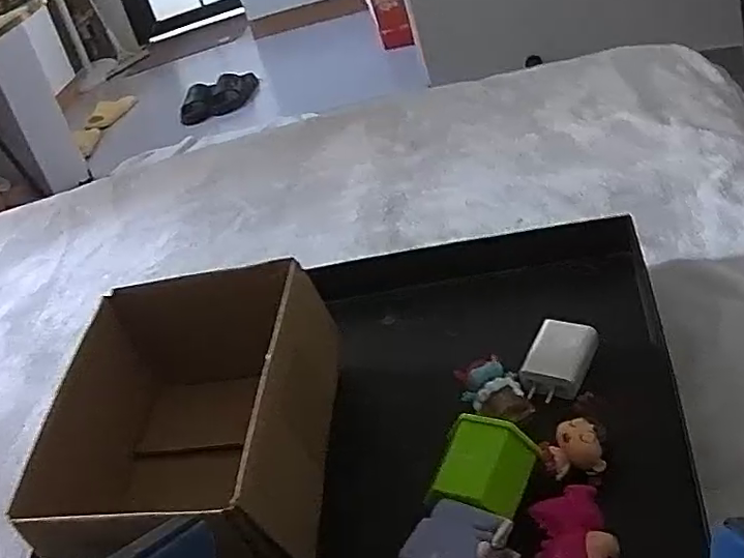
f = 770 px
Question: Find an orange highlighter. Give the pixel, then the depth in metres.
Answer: can't see any orange highlighter

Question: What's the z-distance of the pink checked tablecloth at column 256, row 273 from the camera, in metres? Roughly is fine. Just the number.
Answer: not in the image

Question: For my lab report, what is the width of the white charger, in metres? Roughly is fine. Just the number.
Answer: 0.04

Question: Give a pixel on a black tray, and its distance along the optical axis in metres.
Answer: column 678, row 482, 0.39 meters

